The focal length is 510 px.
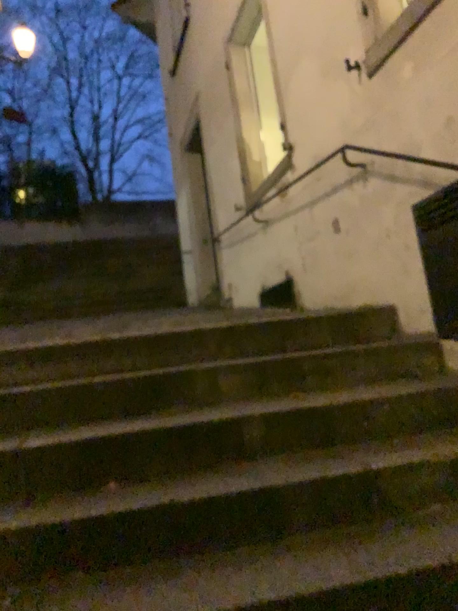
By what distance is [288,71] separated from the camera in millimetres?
3477

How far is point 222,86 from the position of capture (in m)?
4.98

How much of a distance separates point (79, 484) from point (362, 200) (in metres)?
1.96

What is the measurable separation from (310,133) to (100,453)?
241 cm

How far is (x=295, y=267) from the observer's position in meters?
3.68

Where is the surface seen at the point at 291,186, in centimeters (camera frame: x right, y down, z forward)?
(45, -80, 366)

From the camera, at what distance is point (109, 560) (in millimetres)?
1361

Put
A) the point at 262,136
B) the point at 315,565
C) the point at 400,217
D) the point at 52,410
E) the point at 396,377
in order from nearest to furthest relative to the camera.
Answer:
the point at 315,565, the point at 52,410, the point at 396,377, the point at 400,217, the point at 262,136

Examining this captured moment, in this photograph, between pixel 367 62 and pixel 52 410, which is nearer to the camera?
pixel 52 410

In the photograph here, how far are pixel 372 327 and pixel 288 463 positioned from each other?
3.52 feet

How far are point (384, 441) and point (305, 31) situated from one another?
2574 millimetres

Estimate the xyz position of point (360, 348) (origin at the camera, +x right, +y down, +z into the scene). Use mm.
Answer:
(590, 221, 2297)

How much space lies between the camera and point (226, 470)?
1.71 meters

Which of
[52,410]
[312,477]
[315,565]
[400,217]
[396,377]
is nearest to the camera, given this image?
[315,565]

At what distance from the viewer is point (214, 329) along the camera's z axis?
8.20 feet

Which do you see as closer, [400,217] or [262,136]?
[400,217]

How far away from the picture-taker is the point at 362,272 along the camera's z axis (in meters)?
2.81

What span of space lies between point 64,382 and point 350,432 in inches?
45.5

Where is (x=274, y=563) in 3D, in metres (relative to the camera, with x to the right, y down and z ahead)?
(0.12, 0.67, 1.31)

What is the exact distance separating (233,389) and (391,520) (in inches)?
30.3

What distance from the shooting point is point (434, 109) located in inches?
82.4

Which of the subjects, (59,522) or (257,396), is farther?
(257,396)

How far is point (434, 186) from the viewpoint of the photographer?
7.05ft
